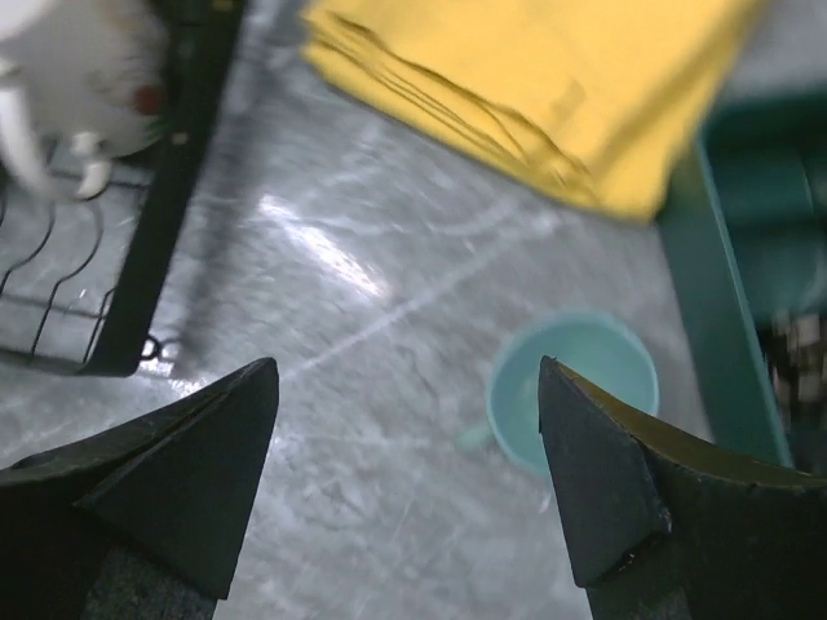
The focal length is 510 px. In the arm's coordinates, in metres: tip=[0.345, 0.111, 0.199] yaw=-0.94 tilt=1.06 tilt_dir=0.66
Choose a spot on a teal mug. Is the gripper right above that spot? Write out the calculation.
Teal mug: pixel (589, 341)
Spot straight below the gripper: (431, 387)
Error right in the picture ~ 0.094 m
Error up in the picture ~ 0.025 m
Picture right, in the arm's axes = (cos(yaw), sin(yaw)) = (cos(-0.94), sin(-0.94)) = (0.590, -0.808)
Picture up, in the arm's axes = (-sin(yaw), cos(yaw)) = (0.808, 0.590)
Move = error right * picture right + error up * picture up = 0.094 * (0.590, -0.808) + 0.025 * (0.808, 0.590) = (0.076, -0.061) m
Goal = tip + move = (0.345, 0.111) + (0.076, -0.061) = (0.421, 0.050) m
Distance to move = sqrt(0.076**2 + (-0.061)**2) = 0.097 m
Lined up (within 0.02 m)? 0.097 >= 0.02, so no
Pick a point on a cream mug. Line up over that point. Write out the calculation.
Cream mug: pixel (82, 61)
Spot straight below the gripper: (431, 387)
Error right in the picture ~ -0.182 m
Error up in the picture ~ 0.166 m
Picture right, in the arm's axes = (cos(yaw), sin(yaw)) = (cos(-0.94), sin(-0.94)) = (0.590, -0.808)
Picture up, in the arm's axes = (-sin(yaw), cos(yaw)) = (0.808, 0.590)
Move = error right * picture right + error up * picture up = -0.182 * (0.590, -0.808) + 0.166 * (0.808, 0.590) = (0.027, 0.245) m
Goal = tip + move = (0.345, 0.111) + (0.027, 0.245) = (0.372, 0.356) m
Distance to move = sqrt(0.027**2 + 0.245**2) = 0.246 m
Lined up before moving (within 0.02 m)? 0.246 >= 0.02, so no
